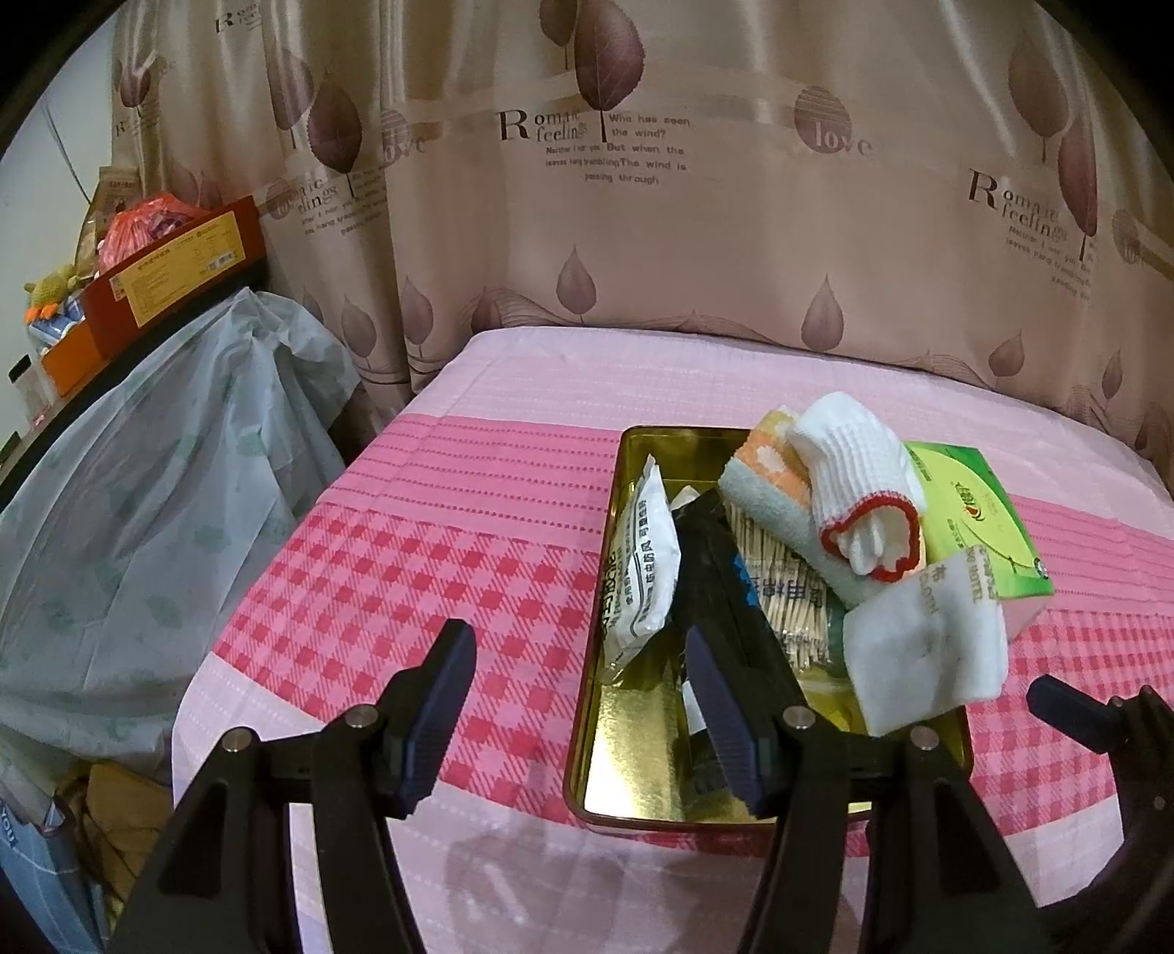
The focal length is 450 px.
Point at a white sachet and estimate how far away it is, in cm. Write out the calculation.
Position in the image: (642, 568)
Endpoints: (618, 677), (661, 477)
Apparent size = √((661 - 618)² + (677 - 477)²) = 205 px
True size ≈ 10.8 cm
Depth = focal length × true size / apparent size = 450 × 10.8 / 205 = 23.7 cm
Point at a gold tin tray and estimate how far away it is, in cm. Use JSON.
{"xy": [621, 783], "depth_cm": 17.8}
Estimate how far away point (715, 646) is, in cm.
10.5
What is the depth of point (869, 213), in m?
0.33
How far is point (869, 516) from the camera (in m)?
0.15
